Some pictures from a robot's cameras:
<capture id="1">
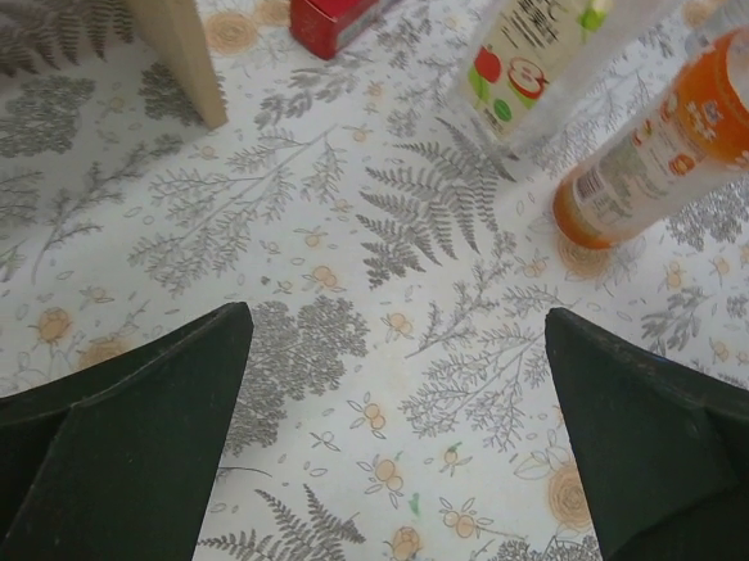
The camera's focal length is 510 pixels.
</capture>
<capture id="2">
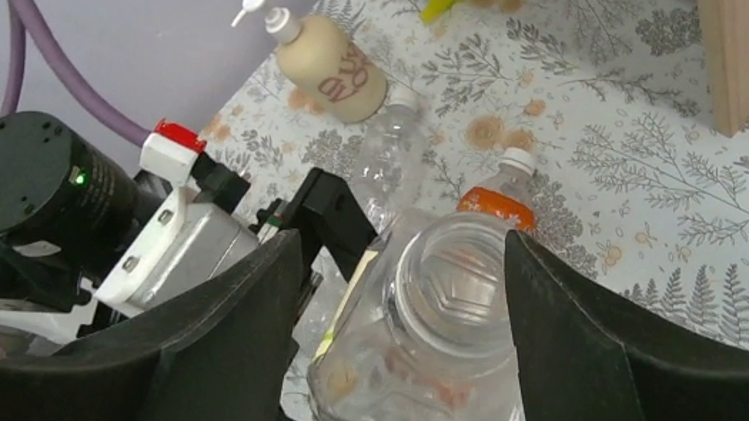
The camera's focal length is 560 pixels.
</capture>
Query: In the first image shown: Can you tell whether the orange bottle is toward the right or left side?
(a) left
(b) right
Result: (b)
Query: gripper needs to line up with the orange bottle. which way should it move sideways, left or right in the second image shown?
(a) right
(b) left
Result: (a)
